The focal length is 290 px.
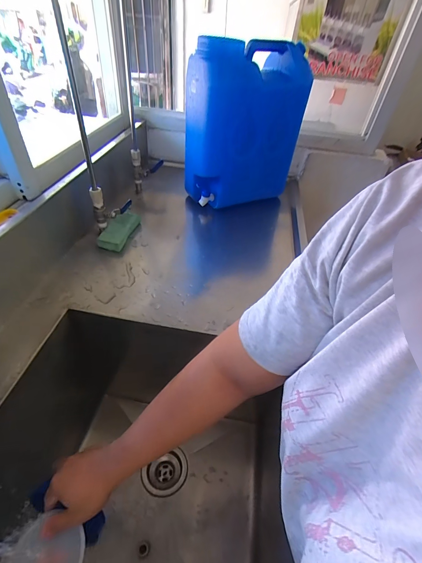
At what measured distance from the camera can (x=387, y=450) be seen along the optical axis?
0.631 feet

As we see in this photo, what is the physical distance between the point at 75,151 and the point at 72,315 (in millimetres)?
426

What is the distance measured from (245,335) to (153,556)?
61.2 centimetres

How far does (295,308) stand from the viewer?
0.260 metres

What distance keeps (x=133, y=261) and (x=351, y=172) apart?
863 mm

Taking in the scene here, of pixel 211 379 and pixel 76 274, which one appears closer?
pixel 211 379

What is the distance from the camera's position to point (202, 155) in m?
0.797

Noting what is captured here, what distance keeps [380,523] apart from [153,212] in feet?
3.060

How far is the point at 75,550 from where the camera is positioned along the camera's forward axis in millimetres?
389

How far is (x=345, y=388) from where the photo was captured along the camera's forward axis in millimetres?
213

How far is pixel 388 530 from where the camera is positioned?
0.563ft

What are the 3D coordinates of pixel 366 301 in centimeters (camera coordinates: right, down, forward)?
(11.2, 1.5, 20.6)

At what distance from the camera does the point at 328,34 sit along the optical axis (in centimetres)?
144.0

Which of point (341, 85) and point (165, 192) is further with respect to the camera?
point (341, 85)

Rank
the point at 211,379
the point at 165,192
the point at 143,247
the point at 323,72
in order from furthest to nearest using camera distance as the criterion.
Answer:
the point at 323,72, the point at 165,192, the point at 143,247, the point at 211,379

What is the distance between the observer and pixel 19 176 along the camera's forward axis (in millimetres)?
601

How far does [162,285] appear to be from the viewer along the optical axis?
2.103 ft

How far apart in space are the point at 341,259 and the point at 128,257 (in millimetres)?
573

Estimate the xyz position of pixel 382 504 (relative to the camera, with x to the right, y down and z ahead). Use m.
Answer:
(0.112, 0.145, 0.186)

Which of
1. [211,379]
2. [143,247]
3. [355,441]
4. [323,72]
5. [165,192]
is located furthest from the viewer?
[323,72]

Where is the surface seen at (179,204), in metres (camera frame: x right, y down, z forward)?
(-0.117, -0.282, 1.041)

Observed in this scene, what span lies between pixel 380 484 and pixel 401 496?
20 millimetres

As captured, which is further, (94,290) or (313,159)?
(313,159)
